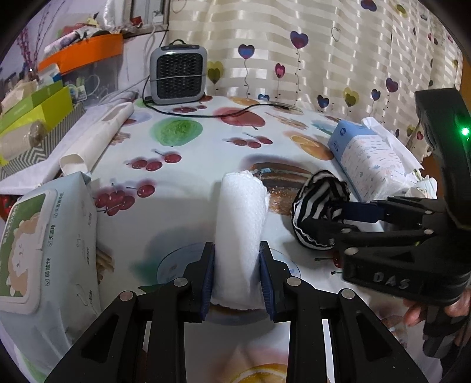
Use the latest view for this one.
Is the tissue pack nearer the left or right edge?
right
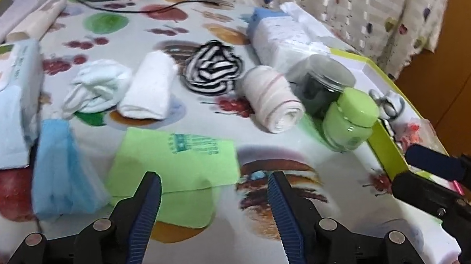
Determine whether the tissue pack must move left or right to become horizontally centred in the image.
right
